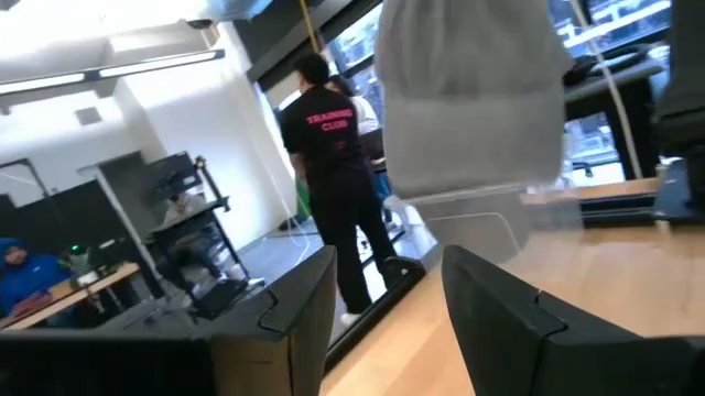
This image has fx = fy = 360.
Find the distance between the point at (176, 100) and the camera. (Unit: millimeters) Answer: 4322 mm
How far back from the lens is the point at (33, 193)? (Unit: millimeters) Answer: 2971 mm
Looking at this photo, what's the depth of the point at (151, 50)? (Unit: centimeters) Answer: 393.5 cm
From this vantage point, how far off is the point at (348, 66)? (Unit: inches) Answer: 163.3 in
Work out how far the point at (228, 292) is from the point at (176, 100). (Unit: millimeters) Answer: 2516 mm
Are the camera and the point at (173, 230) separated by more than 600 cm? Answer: No
